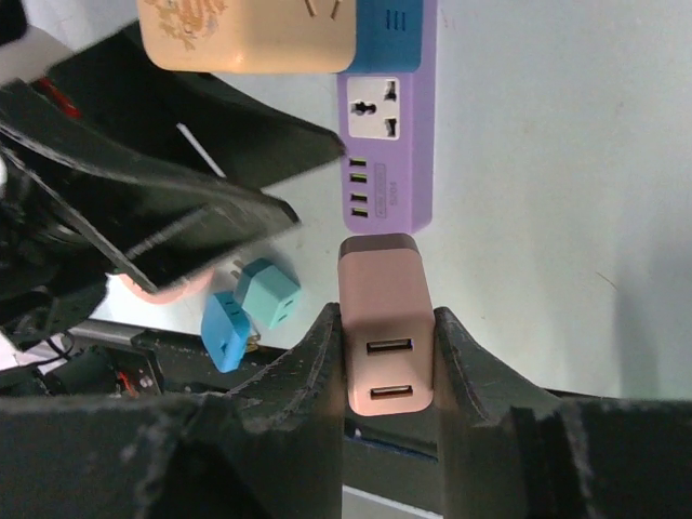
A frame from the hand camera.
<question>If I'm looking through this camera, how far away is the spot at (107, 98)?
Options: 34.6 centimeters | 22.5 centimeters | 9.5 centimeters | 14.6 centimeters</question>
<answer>22.5 centimeters</answer>
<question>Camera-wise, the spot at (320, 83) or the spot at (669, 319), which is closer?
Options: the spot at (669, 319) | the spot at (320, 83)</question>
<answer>the spot at (669, 319)</answer>
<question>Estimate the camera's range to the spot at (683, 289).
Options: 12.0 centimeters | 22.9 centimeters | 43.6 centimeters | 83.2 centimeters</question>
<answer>22.9 centimeters</answer>
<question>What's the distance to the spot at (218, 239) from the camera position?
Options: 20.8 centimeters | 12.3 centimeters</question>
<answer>20.8 centimeters</answer>
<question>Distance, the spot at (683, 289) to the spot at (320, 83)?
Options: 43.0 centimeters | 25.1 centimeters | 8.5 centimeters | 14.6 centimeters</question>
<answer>25.1 centimeters</answer>
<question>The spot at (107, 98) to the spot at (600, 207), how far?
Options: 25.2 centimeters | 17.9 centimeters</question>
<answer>25.2 centimeters</answer>
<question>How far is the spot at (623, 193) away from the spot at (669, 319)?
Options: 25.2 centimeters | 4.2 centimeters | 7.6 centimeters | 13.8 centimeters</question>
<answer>7.6 centimeters</answer>
